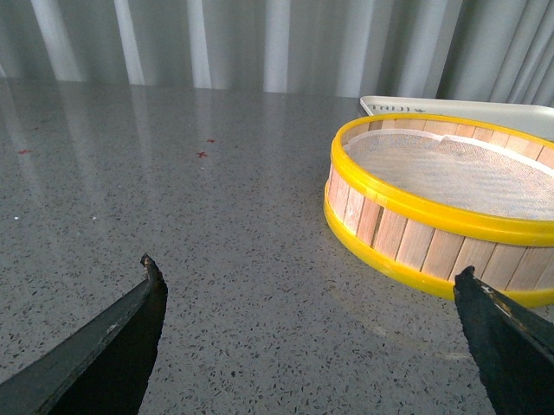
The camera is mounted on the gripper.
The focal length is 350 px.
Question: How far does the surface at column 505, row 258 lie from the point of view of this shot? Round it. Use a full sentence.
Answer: Relative to the camera, the surface at column 505, row 258 sits at a depth of 21 centimetres.

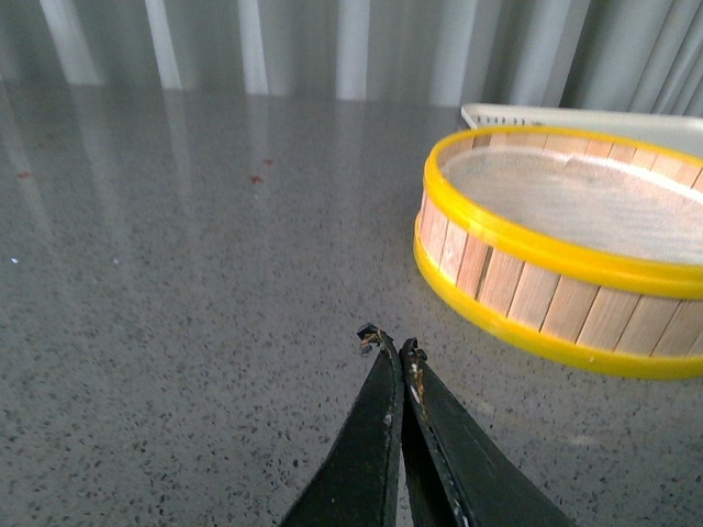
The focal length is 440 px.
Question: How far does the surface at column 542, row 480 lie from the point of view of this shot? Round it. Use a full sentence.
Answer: Relative to the camera, the surface at column 542, row 480 sits at a depth of 18 centimetres.

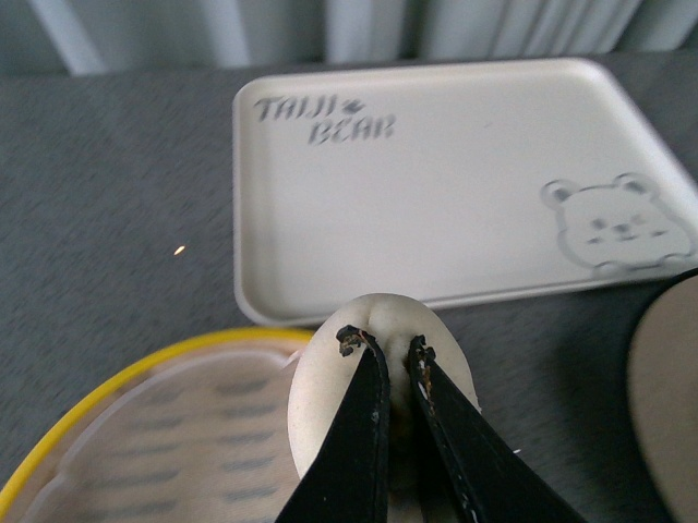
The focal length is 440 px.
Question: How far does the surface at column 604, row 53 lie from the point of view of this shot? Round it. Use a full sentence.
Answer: Relative to the camera, the surface at column 604, row 53 sits at a depth of 52 centimetres.

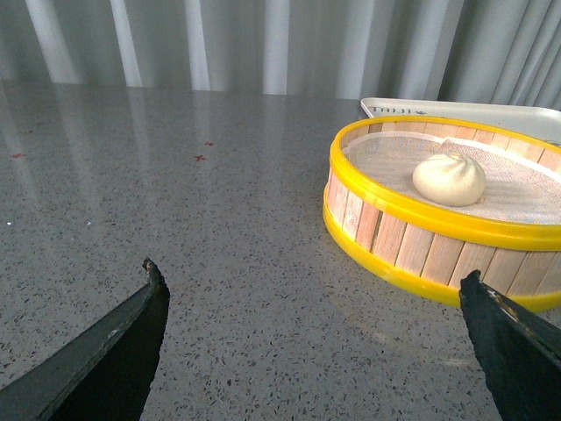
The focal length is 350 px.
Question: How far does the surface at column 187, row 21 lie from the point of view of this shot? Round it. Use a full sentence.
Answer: Relative to the camera, the surface at column 187, row 21 sits at a depth of 64 centimetres.

